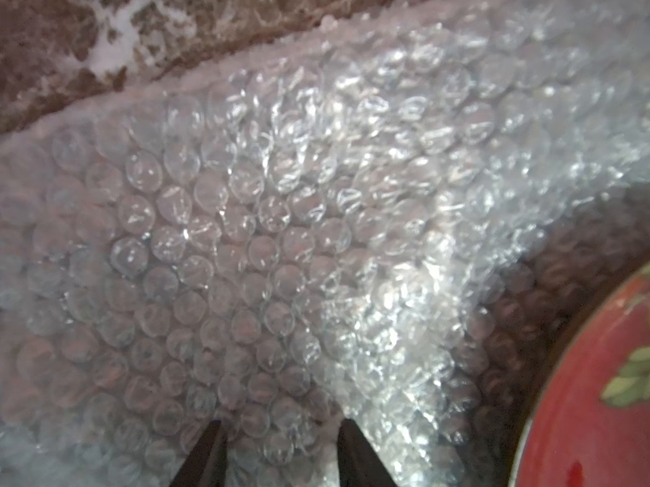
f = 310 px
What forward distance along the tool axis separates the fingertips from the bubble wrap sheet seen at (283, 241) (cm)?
2.6 centimetres more.
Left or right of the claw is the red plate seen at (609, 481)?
The red plate seen at (609, 481)? right.
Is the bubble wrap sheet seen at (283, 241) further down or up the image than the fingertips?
The bubble wrap sheet seen at (283, 241) is further up in the image.
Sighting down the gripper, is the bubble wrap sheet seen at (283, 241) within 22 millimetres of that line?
no
